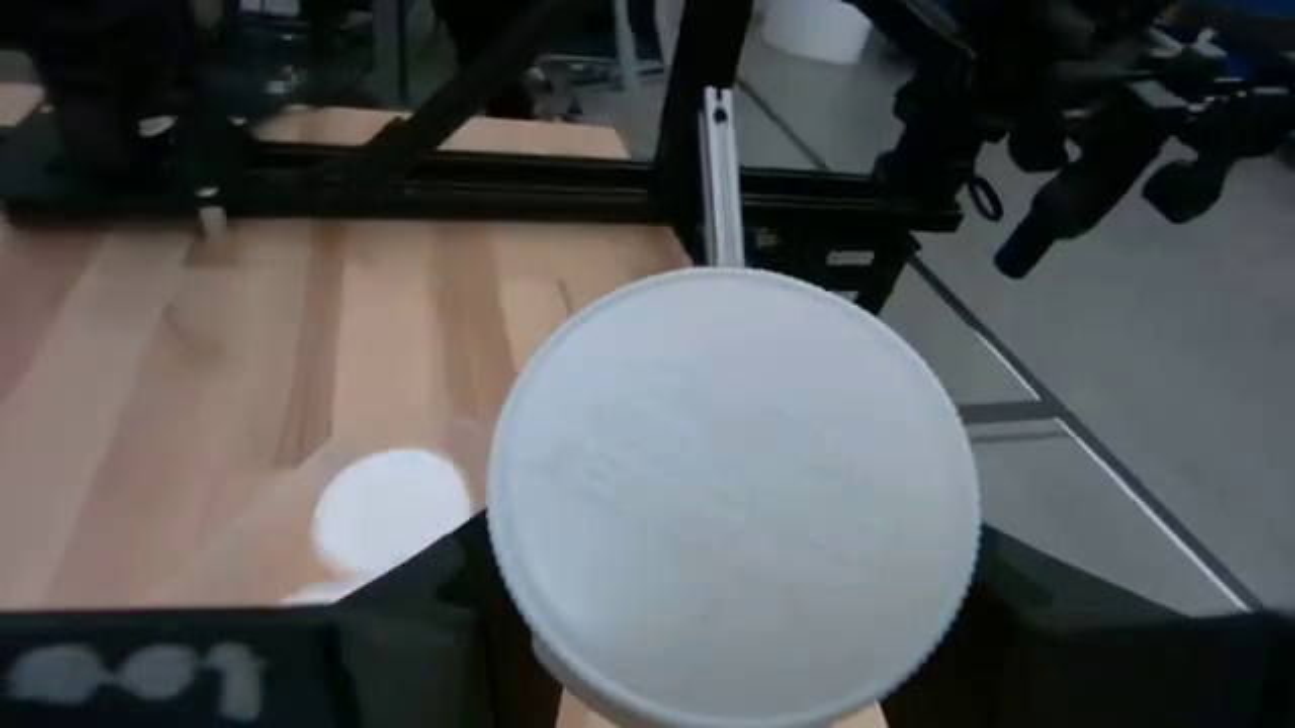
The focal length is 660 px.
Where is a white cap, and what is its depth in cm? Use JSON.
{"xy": [735, 494], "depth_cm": 6.2}
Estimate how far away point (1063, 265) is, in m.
2.691
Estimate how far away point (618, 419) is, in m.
0.066
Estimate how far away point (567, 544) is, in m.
0.061
